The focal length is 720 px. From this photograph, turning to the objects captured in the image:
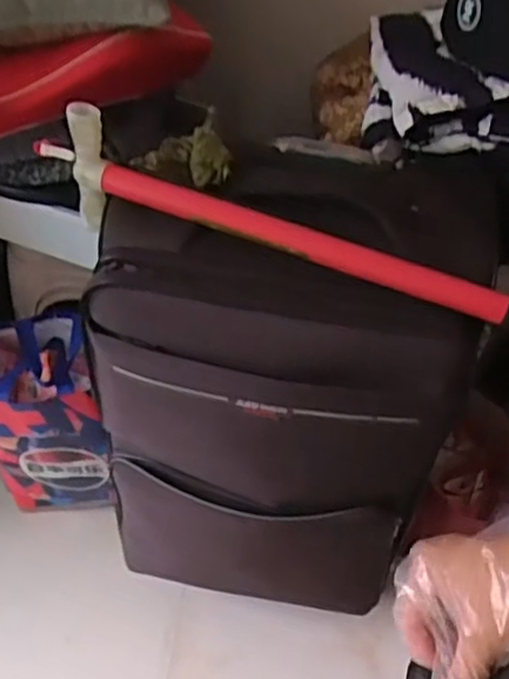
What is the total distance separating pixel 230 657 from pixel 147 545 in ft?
0.864

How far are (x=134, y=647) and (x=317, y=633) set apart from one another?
308 millimetres

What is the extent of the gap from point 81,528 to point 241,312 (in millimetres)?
701

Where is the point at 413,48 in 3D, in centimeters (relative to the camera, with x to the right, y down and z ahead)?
(20.6, -37.5, 94.6)

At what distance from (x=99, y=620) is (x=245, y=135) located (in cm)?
83.6

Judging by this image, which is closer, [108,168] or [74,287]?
[108,168]

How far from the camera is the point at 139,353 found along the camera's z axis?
0.818 m

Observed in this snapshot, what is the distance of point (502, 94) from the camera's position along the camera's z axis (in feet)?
2.956

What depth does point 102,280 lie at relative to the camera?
0.798m

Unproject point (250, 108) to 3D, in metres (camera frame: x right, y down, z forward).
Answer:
(-0.007, -0.503, 1.609)

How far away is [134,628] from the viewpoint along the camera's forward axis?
47.73 inches

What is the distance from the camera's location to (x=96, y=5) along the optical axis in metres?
0.830

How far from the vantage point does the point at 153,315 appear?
2.672 ft

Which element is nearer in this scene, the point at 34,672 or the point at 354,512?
the point at 354,512

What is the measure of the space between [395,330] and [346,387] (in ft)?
0.271

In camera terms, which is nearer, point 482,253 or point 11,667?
point 482,253

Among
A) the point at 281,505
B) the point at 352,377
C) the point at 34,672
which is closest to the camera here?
the point at 352,377

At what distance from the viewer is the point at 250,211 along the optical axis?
80.2cm

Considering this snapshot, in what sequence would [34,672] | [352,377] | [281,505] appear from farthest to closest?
1. [34,672]
2. [281,505]
3. [352,377]

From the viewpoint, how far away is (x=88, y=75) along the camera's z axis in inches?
34.92

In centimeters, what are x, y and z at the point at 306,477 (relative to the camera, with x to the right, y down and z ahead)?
(6.3, 16.8, 87.4)

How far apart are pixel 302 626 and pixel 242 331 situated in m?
0.641

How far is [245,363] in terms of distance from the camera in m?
0.796
